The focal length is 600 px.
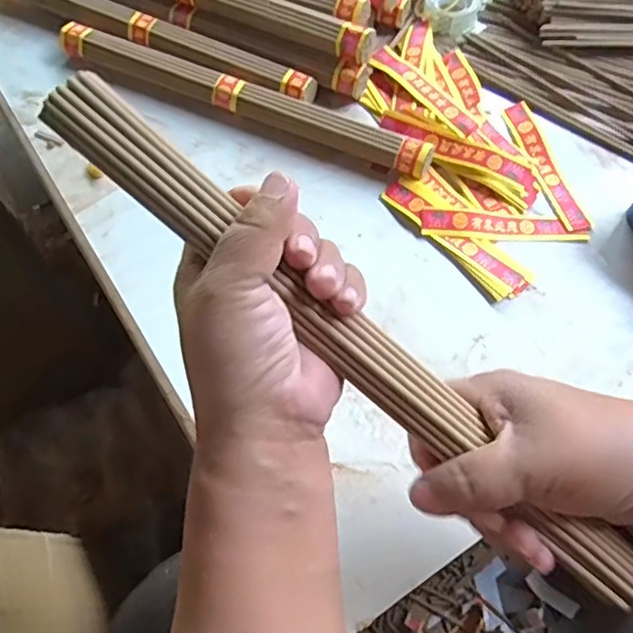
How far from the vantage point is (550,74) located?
482 millimetres

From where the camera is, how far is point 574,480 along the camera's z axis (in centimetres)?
23.2

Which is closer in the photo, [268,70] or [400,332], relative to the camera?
[400,332]

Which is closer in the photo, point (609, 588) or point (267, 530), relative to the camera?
point (267, 530)

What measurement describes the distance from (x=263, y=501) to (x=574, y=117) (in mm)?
393

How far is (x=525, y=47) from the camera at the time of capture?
0.496m

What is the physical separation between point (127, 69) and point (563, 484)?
446 millimetres

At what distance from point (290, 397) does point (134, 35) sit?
0.394 meters

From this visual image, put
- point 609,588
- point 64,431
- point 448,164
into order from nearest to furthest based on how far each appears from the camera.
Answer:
point 609,588 → point 448,164 → point 64,431

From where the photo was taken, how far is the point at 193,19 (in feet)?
1.632

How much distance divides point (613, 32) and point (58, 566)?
23.00 inches

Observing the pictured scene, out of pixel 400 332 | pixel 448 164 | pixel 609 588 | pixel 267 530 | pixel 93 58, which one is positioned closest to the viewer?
pixel 267 530

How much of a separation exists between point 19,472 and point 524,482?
2.042ft

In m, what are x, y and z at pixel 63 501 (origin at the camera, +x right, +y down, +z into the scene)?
(-0.281, 0.206, 0.673)

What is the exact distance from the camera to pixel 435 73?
18.82 inches

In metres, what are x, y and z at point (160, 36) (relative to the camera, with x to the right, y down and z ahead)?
(-0.127, -0.228, 0.493)

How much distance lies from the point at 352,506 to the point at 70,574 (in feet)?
0.704

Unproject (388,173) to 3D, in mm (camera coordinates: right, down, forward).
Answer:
(53, -106, 448)

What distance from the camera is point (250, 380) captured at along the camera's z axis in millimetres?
228

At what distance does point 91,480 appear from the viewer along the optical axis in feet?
2.280

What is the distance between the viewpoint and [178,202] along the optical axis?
0.245 meters

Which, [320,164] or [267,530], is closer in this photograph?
[267,530]

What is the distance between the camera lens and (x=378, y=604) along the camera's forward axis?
32.0 centimetres
